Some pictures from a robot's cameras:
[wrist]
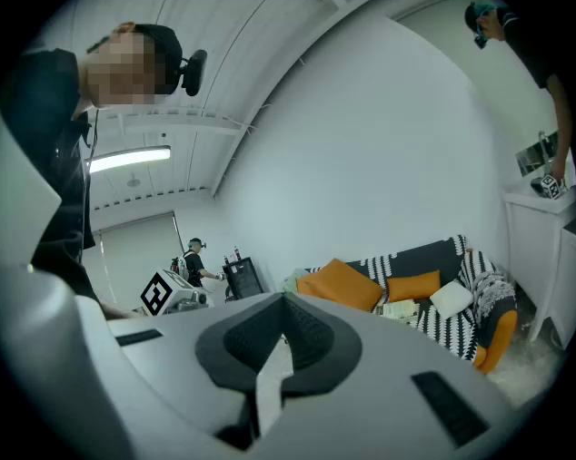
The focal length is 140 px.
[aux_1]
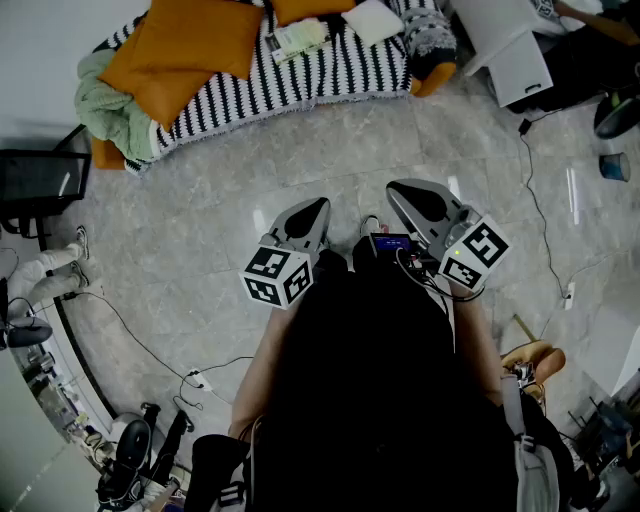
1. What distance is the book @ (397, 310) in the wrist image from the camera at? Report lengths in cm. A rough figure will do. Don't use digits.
sixty-four centimetres
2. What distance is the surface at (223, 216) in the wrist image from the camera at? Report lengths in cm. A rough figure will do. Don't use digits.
three hundred twenty-one centimetres
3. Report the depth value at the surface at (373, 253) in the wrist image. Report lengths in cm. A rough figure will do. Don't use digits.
one hundred five centimetres
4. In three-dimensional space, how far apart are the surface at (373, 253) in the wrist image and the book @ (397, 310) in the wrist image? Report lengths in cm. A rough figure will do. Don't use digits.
fifty centimetres
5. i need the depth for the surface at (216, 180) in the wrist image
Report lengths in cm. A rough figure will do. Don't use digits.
two hundred seventy-three centimetres
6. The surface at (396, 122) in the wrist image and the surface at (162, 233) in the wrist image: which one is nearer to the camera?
the surface at (396, 122) in the wrist image
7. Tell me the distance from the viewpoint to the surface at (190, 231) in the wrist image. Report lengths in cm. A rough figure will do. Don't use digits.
two hundred sixty-nine centimetres
